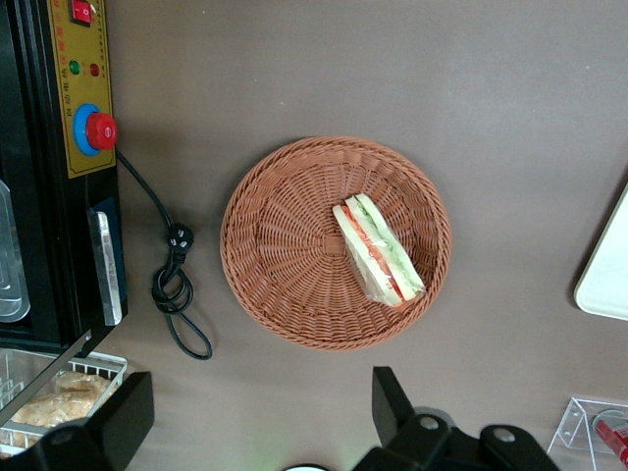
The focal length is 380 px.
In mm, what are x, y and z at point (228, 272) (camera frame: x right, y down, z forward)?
(-116, 42, 498)

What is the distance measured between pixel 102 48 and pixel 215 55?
0.126 metres

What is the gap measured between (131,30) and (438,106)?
1.252 ft

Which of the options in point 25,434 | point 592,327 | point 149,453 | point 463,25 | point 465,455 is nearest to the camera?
point 465,455

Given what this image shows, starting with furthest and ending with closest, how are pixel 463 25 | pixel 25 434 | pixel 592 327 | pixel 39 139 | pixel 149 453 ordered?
pixel 149 453, pixel 592 327, pixel 25 434, pixel 463 25, pixel 39 139

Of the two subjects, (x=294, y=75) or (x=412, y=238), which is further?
(x=412, y=238)

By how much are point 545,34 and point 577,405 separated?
561 mm

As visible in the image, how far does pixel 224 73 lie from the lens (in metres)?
0.465

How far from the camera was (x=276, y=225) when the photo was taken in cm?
51.7

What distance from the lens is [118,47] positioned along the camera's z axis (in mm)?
460

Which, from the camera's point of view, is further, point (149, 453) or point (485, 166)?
point (149, 453)

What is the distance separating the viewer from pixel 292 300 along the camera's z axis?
55.5 cm

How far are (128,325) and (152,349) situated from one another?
0.182 ft

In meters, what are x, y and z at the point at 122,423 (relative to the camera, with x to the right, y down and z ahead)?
(-0.062, 0.058, 0.120)

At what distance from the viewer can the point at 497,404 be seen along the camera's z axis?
623 mm

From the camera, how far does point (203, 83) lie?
1.543 feet

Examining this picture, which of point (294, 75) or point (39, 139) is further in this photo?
point (294, 75)

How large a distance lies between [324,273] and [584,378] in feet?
1.484

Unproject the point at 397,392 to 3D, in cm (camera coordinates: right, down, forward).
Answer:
(2.8, 5.3, 13.2)

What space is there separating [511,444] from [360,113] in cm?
43.2

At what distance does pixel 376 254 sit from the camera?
1.454ft

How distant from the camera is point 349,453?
0.673m

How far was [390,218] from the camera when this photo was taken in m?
0.503
